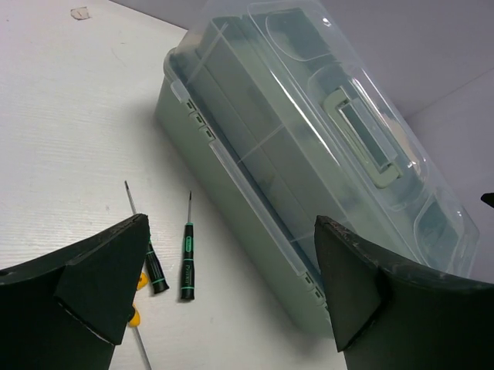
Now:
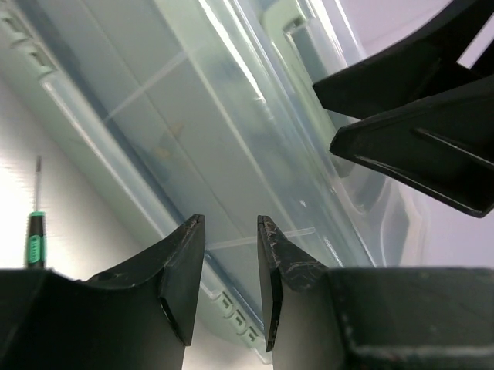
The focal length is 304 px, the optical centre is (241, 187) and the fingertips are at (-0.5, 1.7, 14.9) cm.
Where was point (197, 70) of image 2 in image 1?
[290, 133]
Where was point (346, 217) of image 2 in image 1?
[384, 213]
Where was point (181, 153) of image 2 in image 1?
[282, 183]
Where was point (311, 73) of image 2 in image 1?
[357, 130]
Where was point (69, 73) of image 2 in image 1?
[221, 139]
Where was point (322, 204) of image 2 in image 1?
[367, 207]
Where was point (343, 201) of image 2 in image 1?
[381, 203]
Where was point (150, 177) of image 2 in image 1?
[262, 196]
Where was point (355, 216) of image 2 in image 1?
[388, 212]
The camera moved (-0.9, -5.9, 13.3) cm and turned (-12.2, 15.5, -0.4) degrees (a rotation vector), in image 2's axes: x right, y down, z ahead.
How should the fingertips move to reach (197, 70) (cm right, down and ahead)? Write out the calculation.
Match in image 1: (290, 133)
Lens distortion: small, but the shift is too small to rely on once the turn is undone
Depth by eye: about 14.8 cm
Right of the camera = (x - centre x) * depth / focal length = (197 - 241) * 14.8 / 304 = -2.1 cm
Down from the camera = (y - centre y) * depth / focal length = (70 - 187) * 14.8 / 304 = -5.7 cm
From the fingertips = (right, down, depth) - fingertips = (-2.1, -5.7, 14.8) - (-0.5, 1.7, 14.9) = (-1.6, -7.4, -0.1) cm
Between the fingers? no
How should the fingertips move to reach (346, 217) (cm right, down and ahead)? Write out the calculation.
Match in image 1: (384, 213)
Lens distortion: small
Without the rotation = (384, 213) rotated by (12.2, -15.5, 0.4) degrees = (293, 149)
Shift in y = 149 - 217 = -68 px
Pixels from centre = 149 - 187 = -38 px
Depth = (focal length * move down - pixels from centre * move ahead) / shift = (304 * (-5.9) - (-38) * 13.3) / (-68) = (-1793.6 - (-505.4)) / (-68) = -1288.2 / (-68) = 18.9 cm
Right of the camera = (x - centre x) * depth / focal length = (346 - 241) * 18.9 / 304 = 6.5 cm
Down from the camera = (y - centre y) * depth / focal length = (217 - 187) * 18.9 / 304 = 1.9 cm
From the fingertips = (right, down, depth) - fingertips = (6.5, 1.9, 18.9) - (-0.5, 1.7, 14.9) = (7.0, 0.2, 4.0) cm
Between the fingers? no
